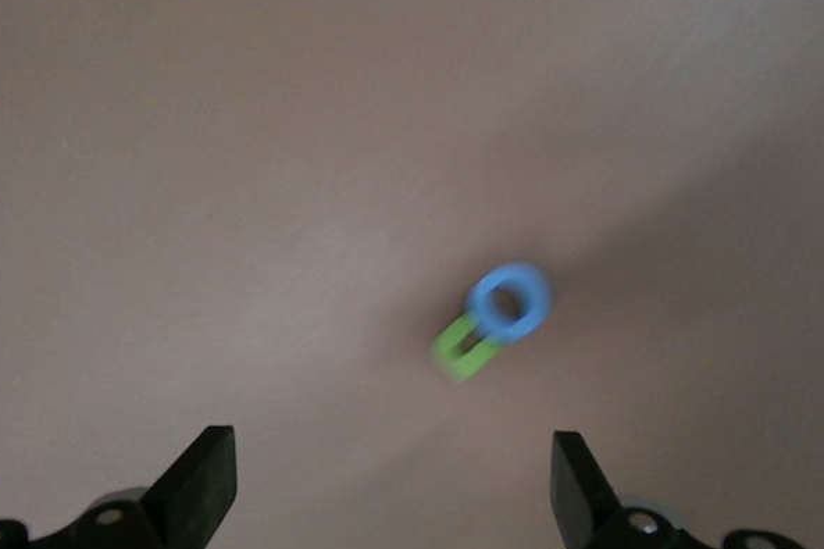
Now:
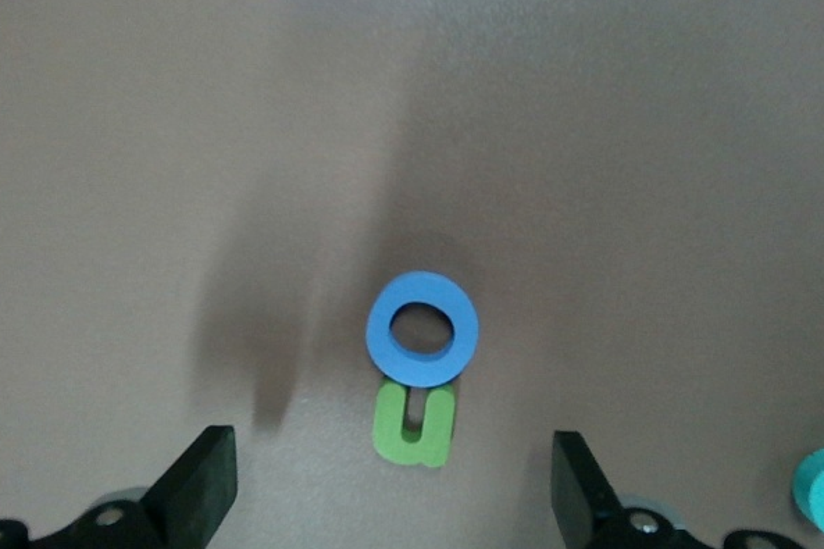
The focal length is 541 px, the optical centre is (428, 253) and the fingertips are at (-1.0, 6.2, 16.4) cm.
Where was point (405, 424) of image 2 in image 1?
[459, 346]
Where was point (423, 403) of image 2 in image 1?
[476, 341]
